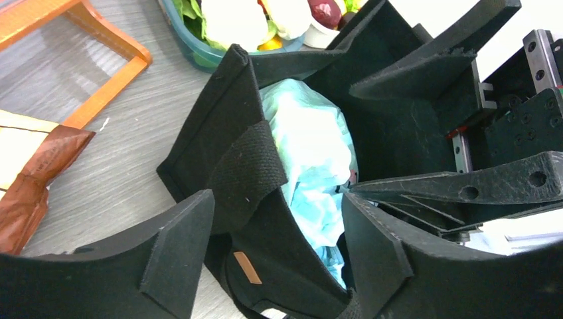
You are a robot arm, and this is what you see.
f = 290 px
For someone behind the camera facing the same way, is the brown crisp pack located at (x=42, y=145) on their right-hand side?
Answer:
No
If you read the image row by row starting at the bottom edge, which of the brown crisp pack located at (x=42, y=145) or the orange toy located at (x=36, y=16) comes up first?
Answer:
The brown crisp pack
